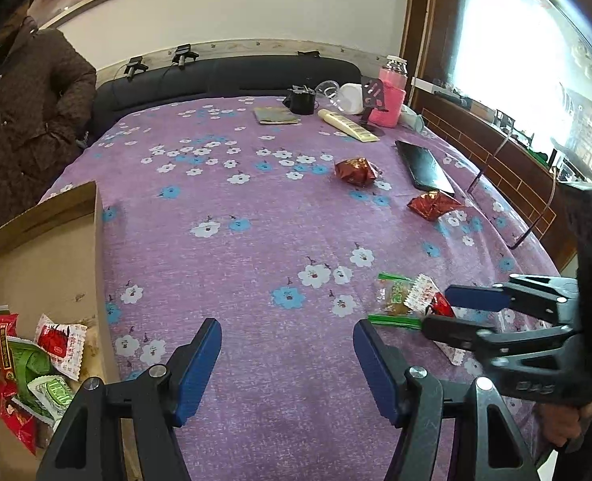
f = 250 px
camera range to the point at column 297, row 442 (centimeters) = 10.6
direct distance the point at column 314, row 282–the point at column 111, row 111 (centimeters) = 166.2
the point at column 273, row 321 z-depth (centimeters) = 16.5
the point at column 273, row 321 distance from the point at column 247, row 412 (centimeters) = 6.7
